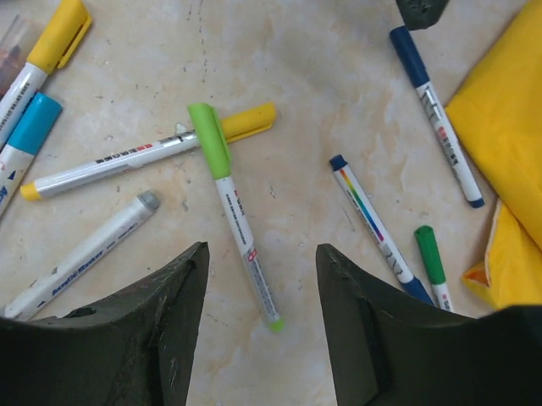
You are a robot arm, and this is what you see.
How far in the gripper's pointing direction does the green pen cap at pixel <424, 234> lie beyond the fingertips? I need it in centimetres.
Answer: 5.1
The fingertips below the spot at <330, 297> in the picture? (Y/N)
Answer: N
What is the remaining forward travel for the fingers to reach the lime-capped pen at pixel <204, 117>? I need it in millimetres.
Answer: 68
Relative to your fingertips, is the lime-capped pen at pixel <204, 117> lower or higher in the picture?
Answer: higher
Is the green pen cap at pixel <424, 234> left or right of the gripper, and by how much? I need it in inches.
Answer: right by 4.4
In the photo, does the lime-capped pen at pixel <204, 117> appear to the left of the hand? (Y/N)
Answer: Y
